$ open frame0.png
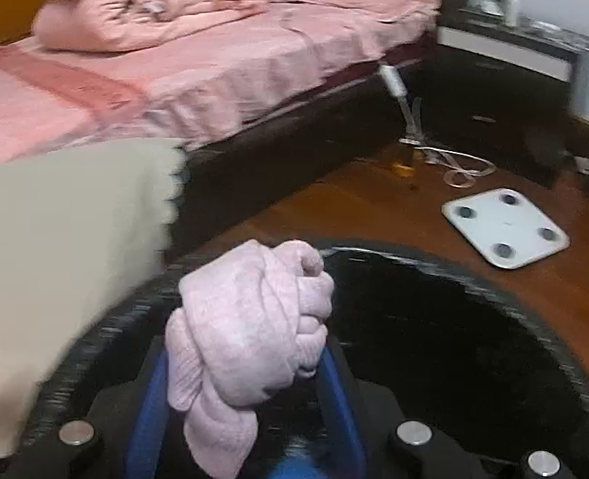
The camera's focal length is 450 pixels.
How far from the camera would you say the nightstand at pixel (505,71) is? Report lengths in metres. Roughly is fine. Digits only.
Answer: 1.20
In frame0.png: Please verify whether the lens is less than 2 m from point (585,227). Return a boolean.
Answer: true
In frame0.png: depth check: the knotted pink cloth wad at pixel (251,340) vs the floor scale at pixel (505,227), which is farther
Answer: floor scale
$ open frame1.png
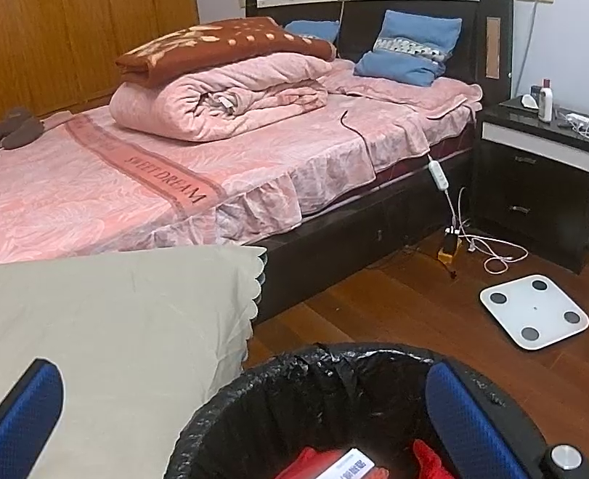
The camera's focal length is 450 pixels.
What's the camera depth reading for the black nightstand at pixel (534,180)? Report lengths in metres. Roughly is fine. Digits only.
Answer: 1.36
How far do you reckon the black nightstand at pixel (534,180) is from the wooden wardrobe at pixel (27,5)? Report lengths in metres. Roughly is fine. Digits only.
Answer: 3.36
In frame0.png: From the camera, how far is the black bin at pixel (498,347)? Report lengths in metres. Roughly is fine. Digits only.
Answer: 0.27
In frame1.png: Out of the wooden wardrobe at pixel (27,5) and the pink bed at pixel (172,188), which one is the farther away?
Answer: wooden wardrobe
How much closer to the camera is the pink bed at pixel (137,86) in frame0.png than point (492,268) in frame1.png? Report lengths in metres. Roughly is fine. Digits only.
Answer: 0.51
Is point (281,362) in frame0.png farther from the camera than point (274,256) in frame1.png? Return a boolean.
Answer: false
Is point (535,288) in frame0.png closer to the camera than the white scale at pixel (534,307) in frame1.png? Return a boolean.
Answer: true
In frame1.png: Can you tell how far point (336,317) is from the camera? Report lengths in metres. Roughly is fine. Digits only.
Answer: 1.29
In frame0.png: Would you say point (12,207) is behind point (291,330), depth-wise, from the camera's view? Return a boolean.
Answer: true
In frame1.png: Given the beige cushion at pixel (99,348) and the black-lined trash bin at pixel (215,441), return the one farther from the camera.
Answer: beige cushion
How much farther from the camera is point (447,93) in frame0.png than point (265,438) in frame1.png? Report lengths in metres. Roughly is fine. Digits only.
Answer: 0.98
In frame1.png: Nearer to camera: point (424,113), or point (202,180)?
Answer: point (202,180)
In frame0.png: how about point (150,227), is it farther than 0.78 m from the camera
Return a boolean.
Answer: false
